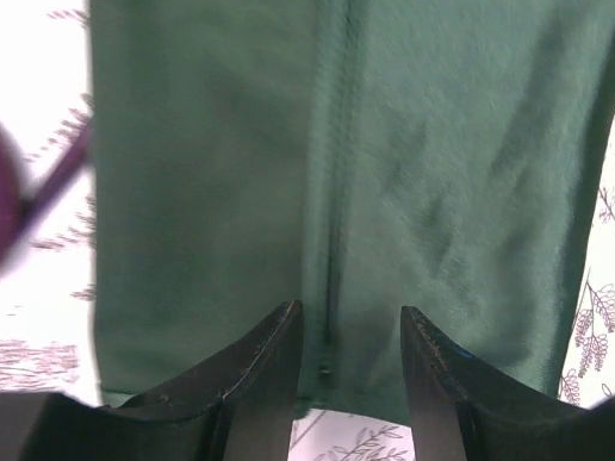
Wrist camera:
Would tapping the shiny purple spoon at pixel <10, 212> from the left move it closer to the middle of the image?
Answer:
yes
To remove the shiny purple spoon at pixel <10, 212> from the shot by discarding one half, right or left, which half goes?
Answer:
left
